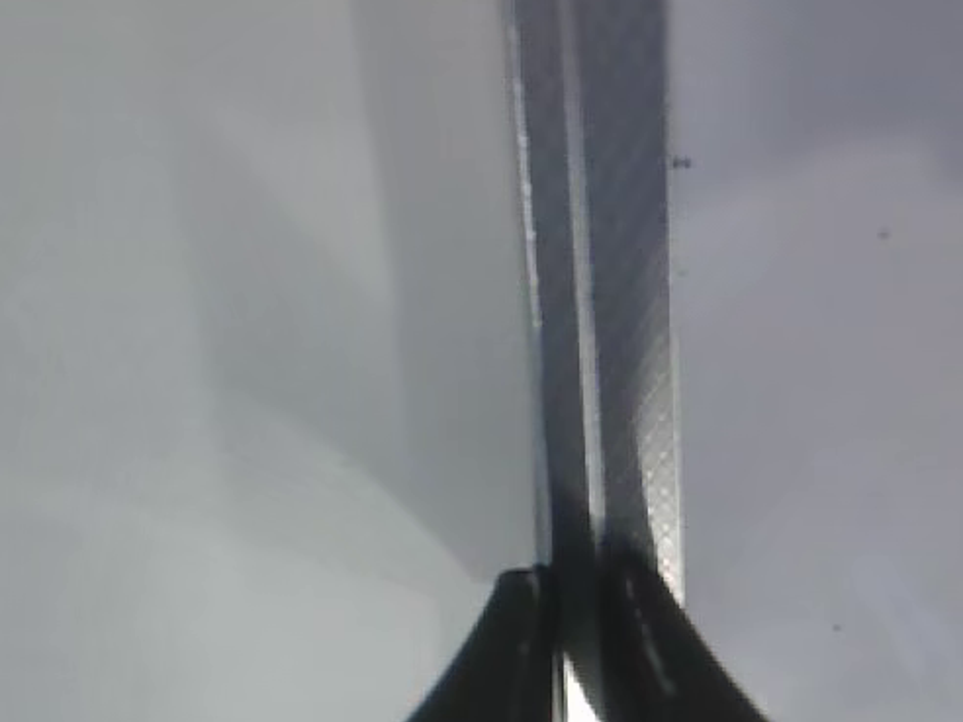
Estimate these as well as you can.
the frame rail seen at (603, 245) distance from fingertips ... 5.1 centimeters.
